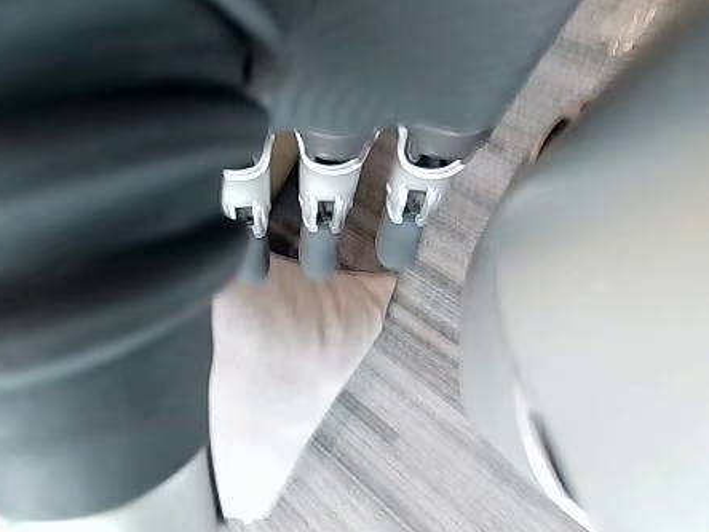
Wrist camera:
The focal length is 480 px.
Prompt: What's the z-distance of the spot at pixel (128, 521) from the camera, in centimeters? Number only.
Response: 5.7

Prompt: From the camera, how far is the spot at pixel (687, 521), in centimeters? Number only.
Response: 8.9

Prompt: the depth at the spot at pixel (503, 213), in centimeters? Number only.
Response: 11.3

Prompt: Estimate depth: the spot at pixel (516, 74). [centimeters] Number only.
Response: 9.5

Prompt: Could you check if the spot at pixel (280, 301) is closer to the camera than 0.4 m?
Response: No

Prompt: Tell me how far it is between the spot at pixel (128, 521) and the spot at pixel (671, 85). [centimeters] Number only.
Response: 11.0

